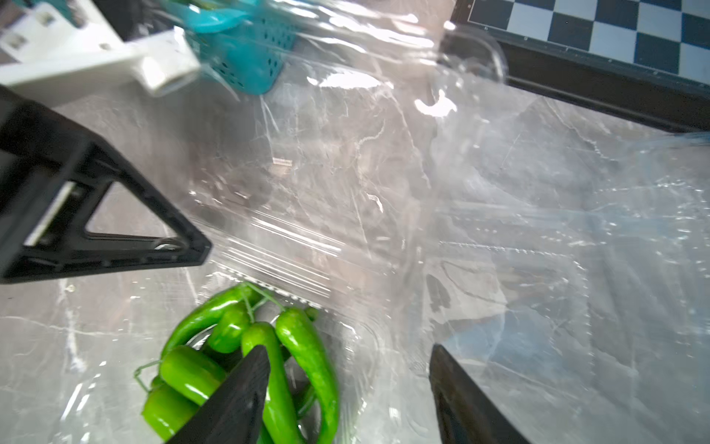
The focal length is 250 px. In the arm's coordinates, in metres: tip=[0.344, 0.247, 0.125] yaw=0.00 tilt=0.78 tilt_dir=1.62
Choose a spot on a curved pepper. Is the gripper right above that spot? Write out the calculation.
Curved pepper: pixel (205, 315)
Spot straight below the gripper: (355, 330)
Gap right in the image ~ -0.115 m
Gap up in the image ~ 0.010 m
Image right, in the arm's axes = (cos(yaw), sin(yaw)) = (cos(0.00), sin(0.00)) = (1.000, 0.000)
Image up, in the arm's axes = (-sin(yaw), cos(yaw)) = (0.000, 1.000)
Move = gap right * image right + gap up * image up = -0.115 * (1.000, 0.000) + 0.010 * (0.000, 1.000) = (-0.115, 0.010) m
Goal = tip + move = (0.344, 0.247) + (-0.115, 0.010) = (0.229, 0.257) m
Distance to move = sqrt((-0.115)**2 + 0.010**2) = 0.115 m
Lined up (within 0.02 m)? 0.115 >= 0.02, so no
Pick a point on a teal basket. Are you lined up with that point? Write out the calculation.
Teal basket: pixel (240, 40)
Spot straight below the gripper: (355, 330)
Gap right in the image ~ -0.092 m
Gap up in the image ~ 0.208 m
Image right, in the arm's axes = (cos(yaw), sin(yaw)) = (cos(0.00), sin(0.00)) = (1.000, 0.000)
Image up, in the arm's axes = (-sin(yaw), cos(yaw)) = (0.000, 1.000)
Move = gap right * image right + gap up * image up = -0.092 * (1.000, 0.000) + 0.208 * (0.000, 1.000) = (-0.092, 0.208) m
Goal = tip + move = (0.344, 0.247) + (-0.092, 0.208) = (0.252, 0.455) m
Distance to move = sqrt((-0.092)**2 + 0.208**2) = 0.227 m
Lined up (within 0.02 m)? 0.227 >= 0.02, so no
